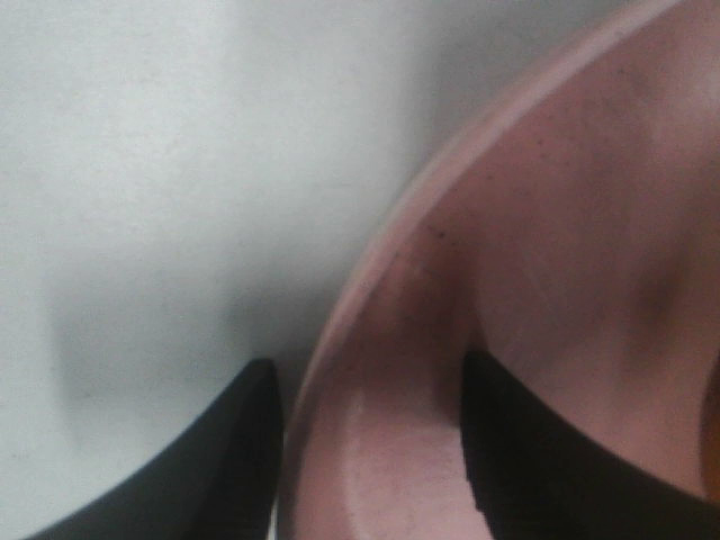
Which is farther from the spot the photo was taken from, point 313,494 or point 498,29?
Point 313,494.
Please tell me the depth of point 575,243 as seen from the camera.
0.11 m.
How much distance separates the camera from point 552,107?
0.10 m.
